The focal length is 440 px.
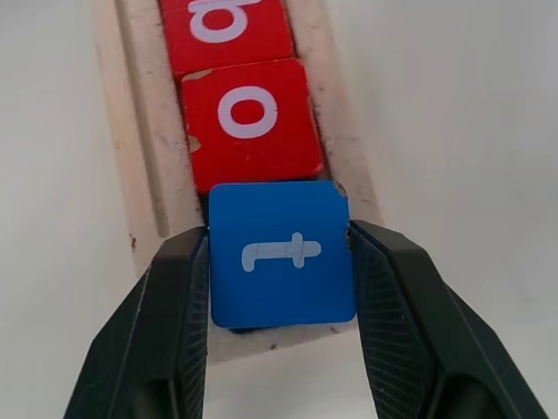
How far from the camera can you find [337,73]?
0.12 metres

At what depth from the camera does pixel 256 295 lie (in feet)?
0.31

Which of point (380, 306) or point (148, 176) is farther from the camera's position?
point (148, 176)

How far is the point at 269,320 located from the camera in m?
0.10

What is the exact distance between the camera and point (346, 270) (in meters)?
0.10

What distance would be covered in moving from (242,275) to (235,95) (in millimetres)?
47

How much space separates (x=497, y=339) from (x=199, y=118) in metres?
0.08

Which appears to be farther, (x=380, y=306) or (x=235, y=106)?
(x=235, y=106)

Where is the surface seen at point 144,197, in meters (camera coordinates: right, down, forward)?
(-0.035, -0.003, 0.110)

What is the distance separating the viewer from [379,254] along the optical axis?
7.8 cm

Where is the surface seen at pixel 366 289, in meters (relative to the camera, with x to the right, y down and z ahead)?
(0.017, 0.016, 0.086)

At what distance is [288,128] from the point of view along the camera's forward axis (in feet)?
0.36

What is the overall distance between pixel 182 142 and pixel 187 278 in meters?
0.05

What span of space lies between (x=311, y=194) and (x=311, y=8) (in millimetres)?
61

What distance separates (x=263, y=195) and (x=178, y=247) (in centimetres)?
2.4

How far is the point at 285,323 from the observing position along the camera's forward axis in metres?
0.10

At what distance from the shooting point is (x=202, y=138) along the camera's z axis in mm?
109

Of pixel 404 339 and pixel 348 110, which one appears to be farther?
pixel 348 110

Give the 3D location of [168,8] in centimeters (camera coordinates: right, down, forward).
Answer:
(-3.0, -5.5, 11.5)

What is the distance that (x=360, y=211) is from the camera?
115 millimetres

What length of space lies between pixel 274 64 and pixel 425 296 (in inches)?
2.82
